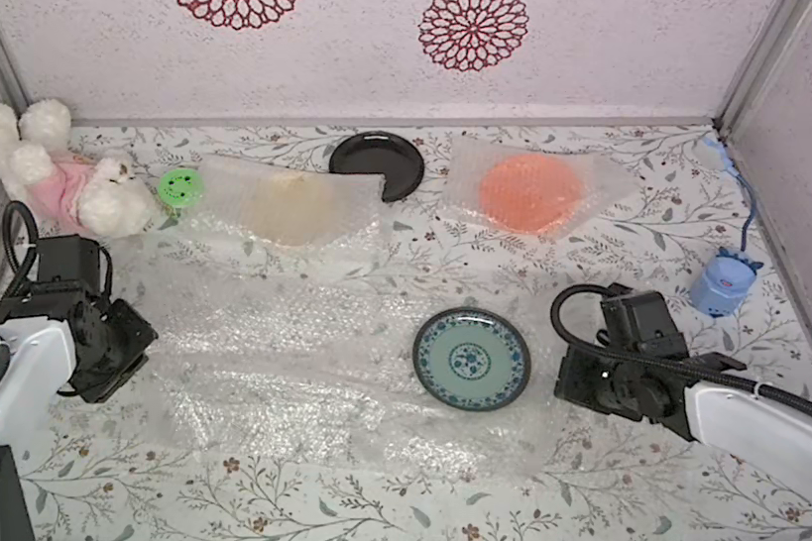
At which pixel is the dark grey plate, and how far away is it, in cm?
(374, 151), 118.0 cm
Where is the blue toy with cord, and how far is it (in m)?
(725, 282), 0.956 m
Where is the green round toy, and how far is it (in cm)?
(181, 187), 109.1 cm
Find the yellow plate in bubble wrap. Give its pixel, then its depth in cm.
(276, 204), 108.8 cm
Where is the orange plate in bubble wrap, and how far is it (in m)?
(539, 186), 1.108 m
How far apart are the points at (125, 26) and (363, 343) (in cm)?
60.2
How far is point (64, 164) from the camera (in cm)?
103.1
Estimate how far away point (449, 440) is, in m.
0.874
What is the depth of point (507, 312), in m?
1.001
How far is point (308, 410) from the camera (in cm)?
89.0
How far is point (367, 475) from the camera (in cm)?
86.4
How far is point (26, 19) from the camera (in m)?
1.115
